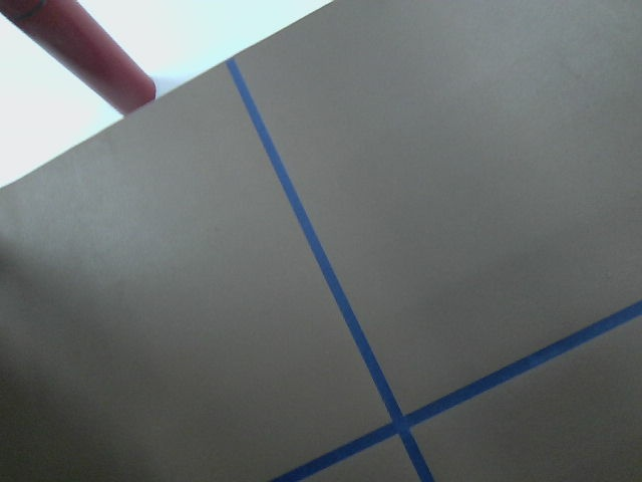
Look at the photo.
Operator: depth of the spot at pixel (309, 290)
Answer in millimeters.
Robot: 427
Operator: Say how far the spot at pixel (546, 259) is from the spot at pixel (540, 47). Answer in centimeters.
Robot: 20.3
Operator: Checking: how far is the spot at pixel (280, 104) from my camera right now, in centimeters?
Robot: 47.6
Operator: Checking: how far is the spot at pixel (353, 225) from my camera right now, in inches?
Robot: 17.0
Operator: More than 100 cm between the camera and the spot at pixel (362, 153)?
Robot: no
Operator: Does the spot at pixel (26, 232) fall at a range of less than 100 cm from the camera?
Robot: yes
